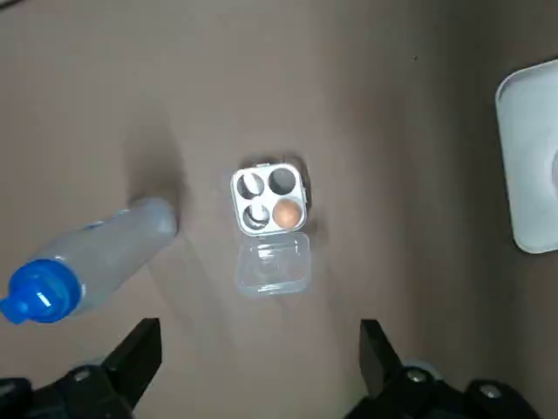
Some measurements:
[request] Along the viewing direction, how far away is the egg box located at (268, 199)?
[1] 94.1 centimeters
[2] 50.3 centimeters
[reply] 2
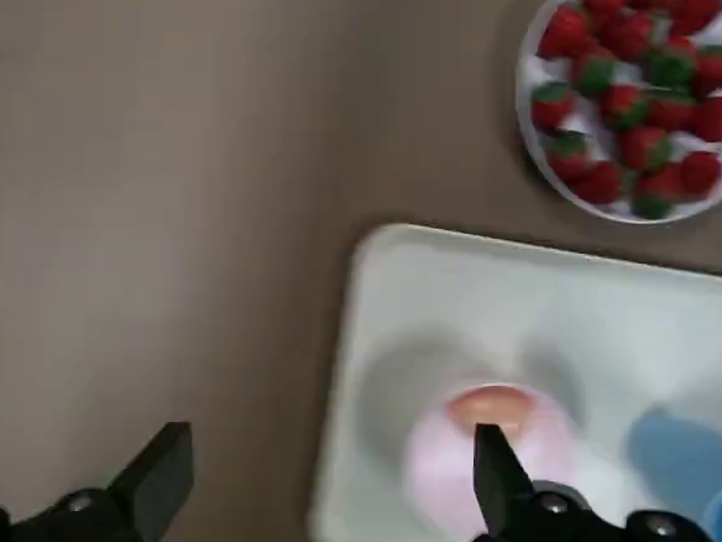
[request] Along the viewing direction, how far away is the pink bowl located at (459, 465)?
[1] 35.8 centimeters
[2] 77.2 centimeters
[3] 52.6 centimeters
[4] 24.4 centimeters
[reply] 1
